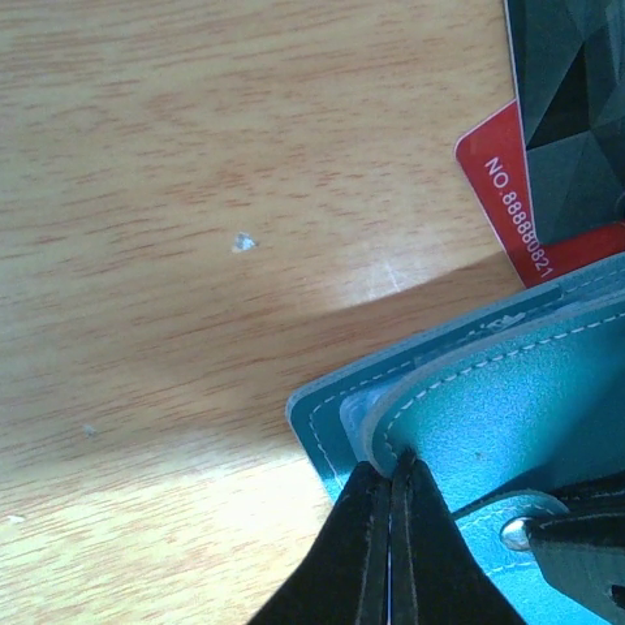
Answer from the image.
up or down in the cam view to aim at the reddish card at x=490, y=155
up

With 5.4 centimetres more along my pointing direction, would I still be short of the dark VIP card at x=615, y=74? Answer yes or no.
no

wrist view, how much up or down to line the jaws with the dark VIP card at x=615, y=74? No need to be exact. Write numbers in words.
up by seven centimetres

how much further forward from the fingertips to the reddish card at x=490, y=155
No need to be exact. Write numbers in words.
two centimetres

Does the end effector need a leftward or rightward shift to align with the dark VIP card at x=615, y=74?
right

